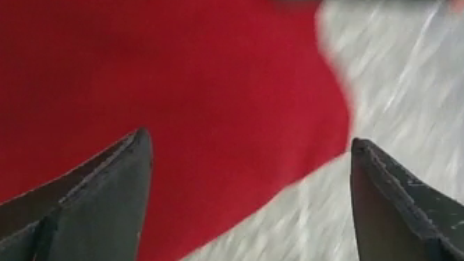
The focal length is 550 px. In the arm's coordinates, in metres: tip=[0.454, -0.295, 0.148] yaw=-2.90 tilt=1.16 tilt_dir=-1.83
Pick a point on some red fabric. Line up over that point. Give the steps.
Red fabric: at (36, 3)
Going straight down, the gripper lands at: (48, 133)
Offset right in the picture ~ -0.006 m
Offset up in the picture ~ 0.055 m
Picture right, in the arm's axes = (cos(yaw), sin(yaw)) = (cos(-2.90), sin(-2.90)) = (-0.971, -0.239)
Picture up, in the arm's axes = (-sin(yaw), cos(yaw)) = (0.239, -0.971)
Move = offset right * picture right + offset up * picture up = -0.006 * (-0.971, -0.239) + 0.055 * (0.239, -0.971) = (0.019, -0.052) m
New position = tip + move = (0.454, -0.295) + (0.019, -0.052) = (0.473, -0.347) m
Distance to move = sqrt(0.019**2 + (-0.052)**2) = 0.055 m
Lined up before moving (within 0.02 m)? 0.055 >= 0.02, so no
